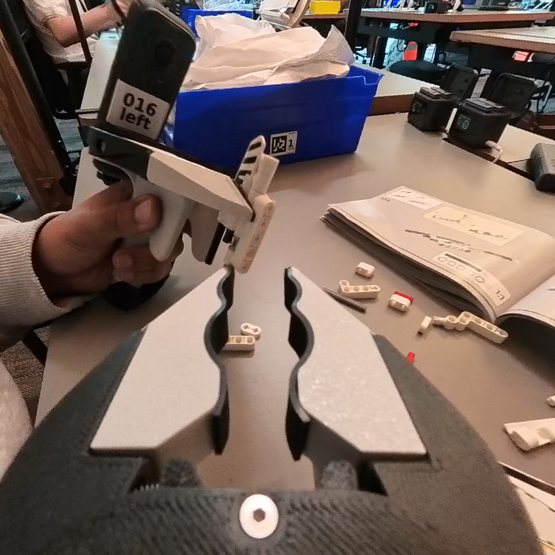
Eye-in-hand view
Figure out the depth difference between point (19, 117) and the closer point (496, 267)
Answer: 1103 millimetres
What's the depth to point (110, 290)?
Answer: 245 millimetres
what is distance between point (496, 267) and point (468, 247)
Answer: 31 millimetres
